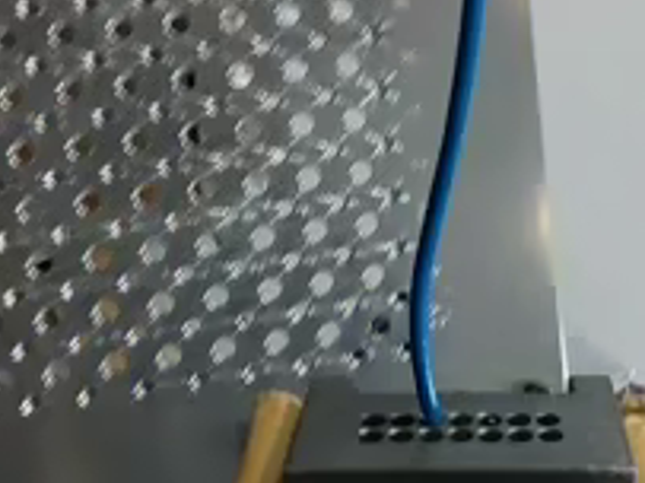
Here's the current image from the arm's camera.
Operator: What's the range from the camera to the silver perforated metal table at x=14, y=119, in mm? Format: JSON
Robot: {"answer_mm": 365}
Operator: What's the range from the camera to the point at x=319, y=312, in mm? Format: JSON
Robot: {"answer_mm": 370}
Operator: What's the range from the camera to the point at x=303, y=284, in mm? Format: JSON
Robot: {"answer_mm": 370}
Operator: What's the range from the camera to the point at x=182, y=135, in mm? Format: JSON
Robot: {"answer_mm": 366}
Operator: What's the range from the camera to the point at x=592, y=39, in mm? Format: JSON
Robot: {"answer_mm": 384}
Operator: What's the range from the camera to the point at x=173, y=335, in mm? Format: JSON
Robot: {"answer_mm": 369}
